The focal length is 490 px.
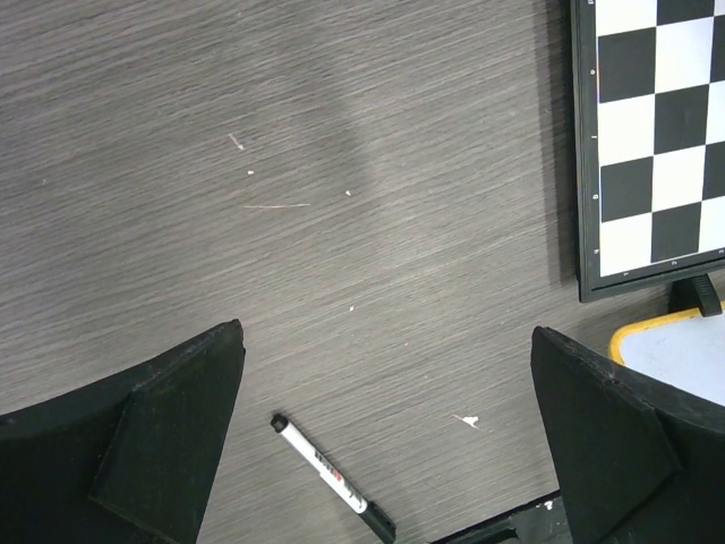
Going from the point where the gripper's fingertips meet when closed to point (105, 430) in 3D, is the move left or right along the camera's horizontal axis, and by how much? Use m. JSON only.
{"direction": "left", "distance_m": 0.048}

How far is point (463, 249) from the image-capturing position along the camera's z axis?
309 mm

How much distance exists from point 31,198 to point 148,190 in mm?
59

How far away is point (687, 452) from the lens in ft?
0.22

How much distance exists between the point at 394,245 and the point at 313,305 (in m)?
0.06

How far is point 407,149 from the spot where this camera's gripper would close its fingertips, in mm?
163

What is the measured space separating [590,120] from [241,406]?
27.7 cm

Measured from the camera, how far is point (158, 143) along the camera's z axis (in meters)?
0.27

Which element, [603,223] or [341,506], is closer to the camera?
[603,223]

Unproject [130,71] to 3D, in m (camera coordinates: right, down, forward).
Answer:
(-0.116, -0.101, 0.253)

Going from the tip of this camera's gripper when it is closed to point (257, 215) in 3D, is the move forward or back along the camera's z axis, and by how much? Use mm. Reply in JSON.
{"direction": "forward", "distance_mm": 136}

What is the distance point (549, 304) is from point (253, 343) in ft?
0.66

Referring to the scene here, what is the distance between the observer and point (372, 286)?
309 millimetres

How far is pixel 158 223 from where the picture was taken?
0.918 feet

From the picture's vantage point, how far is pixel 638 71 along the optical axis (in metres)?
0.27

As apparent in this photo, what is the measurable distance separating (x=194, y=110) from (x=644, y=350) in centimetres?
31.0

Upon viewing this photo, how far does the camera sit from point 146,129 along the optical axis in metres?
0.26

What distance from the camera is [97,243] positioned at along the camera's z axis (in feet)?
0.92

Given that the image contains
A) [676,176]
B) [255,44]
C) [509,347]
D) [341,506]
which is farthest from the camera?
[341,506]

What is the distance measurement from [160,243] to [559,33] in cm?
25.6

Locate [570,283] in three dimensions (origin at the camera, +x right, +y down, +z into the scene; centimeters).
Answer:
(14.3, 0.8, 32.7)

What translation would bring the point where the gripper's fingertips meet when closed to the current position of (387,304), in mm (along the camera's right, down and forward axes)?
(9, 2, 165)

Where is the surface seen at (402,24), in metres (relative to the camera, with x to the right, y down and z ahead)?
(0.022, -0.133, 0.261)

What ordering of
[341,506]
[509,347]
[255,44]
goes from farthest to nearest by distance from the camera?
[341,506]
[509,347]
[255,44]

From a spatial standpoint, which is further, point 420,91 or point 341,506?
point 341,506

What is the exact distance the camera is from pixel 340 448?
1.132ft

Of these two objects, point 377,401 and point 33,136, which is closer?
point 33,136
